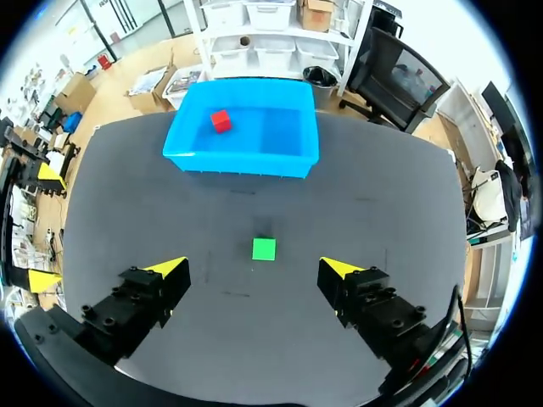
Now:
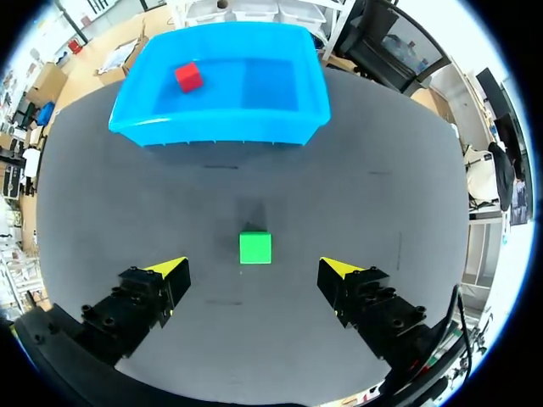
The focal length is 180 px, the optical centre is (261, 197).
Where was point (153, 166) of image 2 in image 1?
[191, 187]
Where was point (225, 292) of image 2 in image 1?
[237, 285]
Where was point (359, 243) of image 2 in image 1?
[347, 255]
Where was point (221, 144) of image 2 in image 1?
[244, 176]
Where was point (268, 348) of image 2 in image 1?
[266, 341]
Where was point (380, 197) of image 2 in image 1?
[367, 219]
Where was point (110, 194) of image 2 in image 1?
[153, 203]
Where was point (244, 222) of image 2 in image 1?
[258, 232]
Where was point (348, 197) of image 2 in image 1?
[338, 218]
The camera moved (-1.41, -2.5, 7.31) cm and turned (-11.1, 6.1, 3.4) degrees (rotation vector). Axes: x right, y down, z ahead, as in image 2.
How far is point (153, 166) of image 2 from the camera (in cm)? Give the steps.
In image 1: (191, 187)
Lens distortion: too large to triangulate
Depth ≈ 19.3 cm
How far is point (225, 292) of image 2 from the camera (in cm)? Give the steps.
In image 1: (237, 285)
Lens distortion: too large to triangulate
Depth ≈ 18.2 cm
